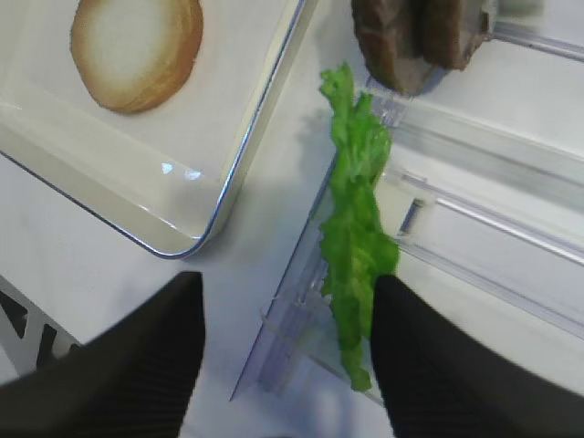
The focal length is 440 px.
Does pixel 316,49 appear closer to the camera than pixel 110,204 in this picture?
Yes.
is pixel 141,116 further away than 10 centimetres from cam
Yes.
Say the depth of pixel 553,210.
19.3 centimetres.
How far does pixel 110,204 sit from pixel 123,196?
1.0 centimetres.
For this image, is pixel 152,224 less than 14 centimetres away from the camera?
No.
What distance separates pixel 348,264 from the camera?
14.2 centimetres.
quick q: pixel 123,196 under 20 centimetres from the cam?
No.
